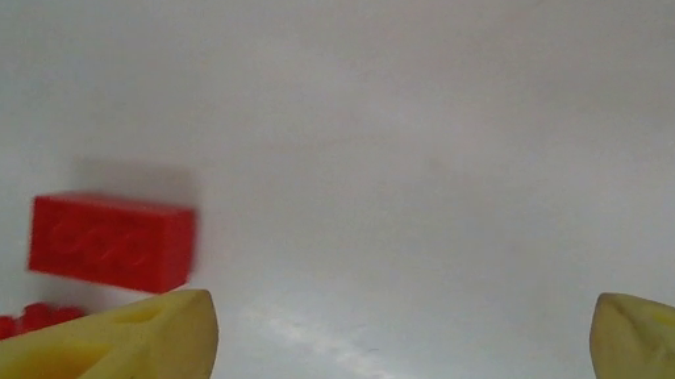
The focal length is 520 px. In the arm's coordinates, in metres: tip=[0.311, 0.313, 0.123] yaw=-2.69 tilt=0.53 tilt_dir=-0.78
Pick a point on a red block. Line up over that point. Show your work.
Red block: at (100, 238)
Where the gripper would land: (456, 229)
Offset right in the picture ≈ -0.141 m
Offset up in the picture ≈ -0.006 m
Picture right, in the arm's axes = (cos(yaw), sin(yaw)) = (cos(-2.69), sin(-2.69)) = (-0.900, -0.436)
Picture up, in the arm's axes = (-sin(yaw), cos(yaw)) = (0.436, -0.900)
Move = offset right * picture right + offset up * picture up = -0.141 * (-0.900, -0.436) + (-0.006) * (0.436, -0.900) = (0.124, 0.067) m
Target = tip + move = (0.311, 0.313) + (0.124, 0.067) = (0.435, 0.380) m
Distance to move = sqrt(0.124^2 + 0.067^2) = 0.141 m
Lined up to begin with (within 0.02 m)? 0.141 >= 0.02, so no
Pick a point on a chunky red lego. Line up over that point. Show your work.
Chunky red lego: at (38, 316)
Where the gripper would land: (456, 229)
Offset right in the picture ≈ -0.178 m
Offset up in the picture ≈ -0.042 m
Picture right, in the arm's axes = (cos(yaw), sin(yaw)) = (cos(-2.69), sin(-2.69)) = (-0.900, -0.436)
Picture up, in the arm's axes = (-sin(yaw), cos(yaw)) = (0.436, -0.900)
Move = offset right * picture right + offset up * picture up = -0.178 * (-0.900, -0.436) + (-0.042) * (0.436, -0.900) = (0.142, 0.115) m
Target = tip + move = (0.311, 0.313) + (0.142, 0.115) = (0.453, 0.428) m
Distance to move = sqrt(0.142^2 + 0.115^2) = 0.183 m
Lined up to begin with (within 0.02 m)? 0.183 >= 0.02, so no
